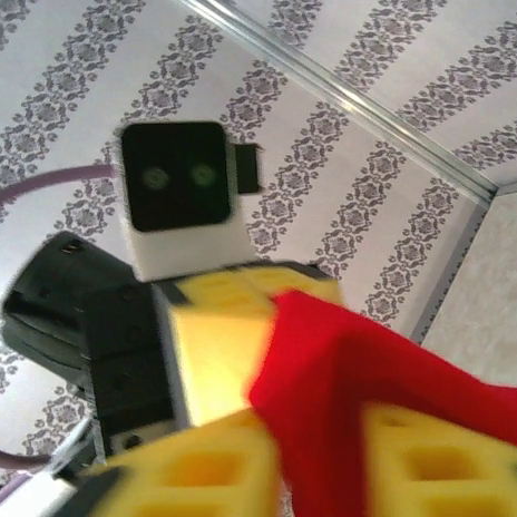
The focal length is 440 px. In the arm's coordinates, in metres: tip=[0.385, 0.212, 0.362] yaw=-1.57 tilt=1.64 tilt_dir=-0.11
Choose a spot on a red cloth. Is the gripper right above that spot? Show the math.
Red cloth: pixel (465, 400)
Spot straight below the gripper: right of the picture
Gap right in the picture ~ 0.023 m (measured in the arm's xy plane; from this camera angle, the point appears left of the landing spot)
Gap up in the picture ~ -0.006 m
Picture right, in the arm's axes = (cos(yaw), sin(yaw)) = (cos(-1.57), sin(-1.57)) = (0.001, -1.000)
Picture up, in the arm's axes = (-sin(yaw), cos(yaw)) = (1.000, 0.001)
Move = gap right * picture right + gap up * picture up = 0.023 * (0.001, -1.000) + (-0.006) * (1.000, 0.001) = (-0.006, -0.023) m
Target = tip + move = (0.385, 0.212) + (-0.006, -0.023) = (0.379, 0.189) m
Distance to move = sqrt((-0.006)**2 + (-0.023)**2) = 0.024 m
Lined up (within 0.02 m)? 0.024 >= 0.02, so no
